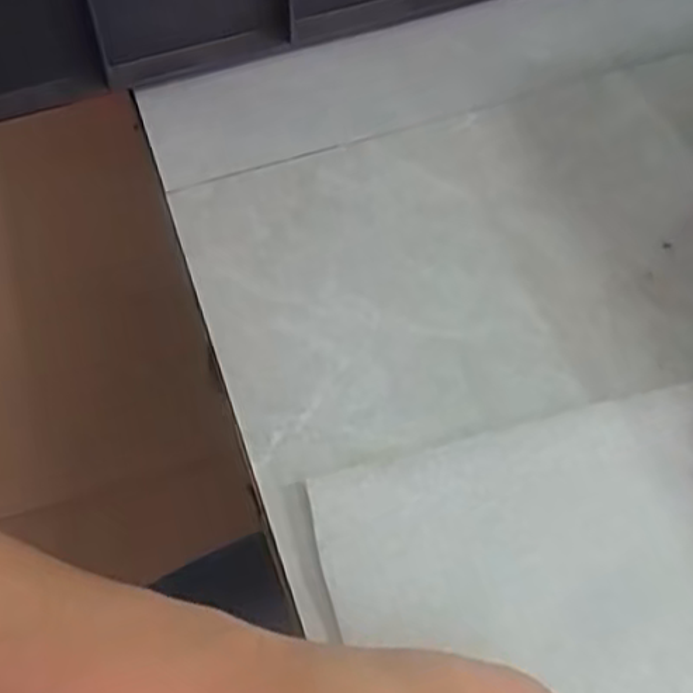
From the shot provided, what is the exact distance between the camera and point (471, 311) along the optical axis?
39.6cm

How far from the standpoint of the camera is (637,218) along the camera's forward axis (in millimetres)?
427

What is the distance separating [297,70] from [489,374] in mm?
206

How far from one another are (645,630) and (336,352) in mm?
153

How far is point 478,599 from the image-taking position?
33.2 centimetres

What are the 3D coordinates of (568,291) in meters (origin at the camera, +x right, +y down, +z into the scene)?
(0.098, -0.027, 0.402)

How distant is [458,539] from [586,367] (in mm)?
94

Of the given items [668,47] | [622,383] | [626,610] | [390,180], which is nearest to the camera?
[626,610]

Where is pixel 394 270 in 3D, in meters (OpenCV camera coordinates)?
(0.021, -0.037, 0.405)

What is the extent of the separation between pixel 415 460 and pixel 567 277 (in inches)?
4.66

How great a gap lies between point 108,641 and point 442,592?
0.125 metres

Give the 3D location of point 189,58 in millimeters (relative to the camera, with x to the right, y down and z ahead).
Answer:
(-87, -159, 457)

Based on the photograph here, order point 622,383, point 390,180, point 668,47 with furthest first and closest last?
point 668,47 > point 390,180 > point 622,383

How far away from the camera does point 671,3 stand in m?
0.511

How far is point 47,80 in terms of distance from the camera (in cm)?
43.7

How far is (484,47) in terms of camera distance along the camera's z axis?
0.486 m

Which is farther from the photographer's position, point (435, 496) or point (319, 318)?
point (319, 318)

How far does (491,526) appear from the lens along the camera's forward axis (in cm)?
34.4

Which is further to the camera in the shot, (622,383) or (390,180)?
(390,180)

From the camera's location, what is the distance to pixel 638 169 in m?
0.447

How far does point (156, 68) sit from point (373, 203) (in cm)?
14.4

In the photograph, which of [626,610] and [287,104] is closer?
[626,610]

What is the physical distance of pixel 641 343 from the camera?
0.386 m
